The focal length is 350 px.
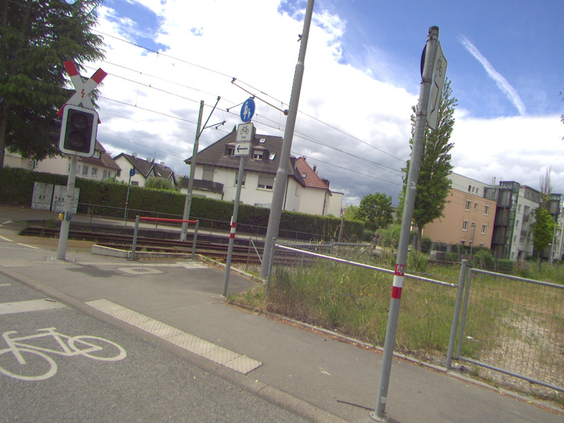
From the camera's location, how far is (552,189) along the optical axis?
5972 centimetres

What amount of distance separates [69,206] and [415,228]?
38.8 metres

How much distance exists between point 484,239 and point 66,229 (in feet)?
170

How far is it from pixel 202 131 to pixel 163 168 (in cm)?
6536

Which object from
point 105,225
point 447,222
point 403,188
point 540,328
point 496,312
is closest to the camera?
point 540,328

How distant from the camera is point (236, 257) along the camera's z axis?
15.5m

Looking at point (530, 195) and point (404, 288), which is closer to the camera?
point (404, 288)

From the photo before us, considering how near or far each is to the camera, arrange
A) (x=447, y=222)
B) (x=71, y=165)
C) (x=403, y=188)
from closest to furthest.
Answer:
(x=403, y=188) → (x=447, y=222) → (x=71, y=165)

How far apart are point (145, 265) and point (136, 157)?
68.1 metres

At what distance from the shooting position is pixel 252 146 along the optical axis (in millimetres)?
6032

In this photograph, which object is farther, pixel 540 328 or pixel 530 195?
pixel 530 195

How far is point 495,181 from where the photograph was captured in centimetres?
6190

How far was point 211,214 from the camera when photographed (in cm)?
2397

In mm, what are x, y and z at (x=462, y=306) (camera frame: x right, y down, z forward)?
(3569, 1803, 6600)

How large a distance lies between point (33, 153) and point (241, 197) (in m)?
19.9

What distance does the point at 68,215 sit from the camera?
1903 centimetres

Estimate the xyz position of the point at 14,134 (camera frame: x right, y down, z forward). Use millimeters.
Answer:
(-16455, -4541, 22795)

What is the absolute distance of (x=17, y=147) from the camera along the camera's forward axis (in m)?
23.5

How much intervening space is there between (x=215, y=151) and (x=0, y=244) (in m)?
31.3

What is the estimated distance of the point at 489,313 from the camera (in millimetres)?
6701

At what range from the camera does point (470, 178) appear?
165ft

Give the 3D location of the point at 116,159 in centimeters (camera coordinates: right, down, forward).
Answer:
(-3090, -943, 6791)
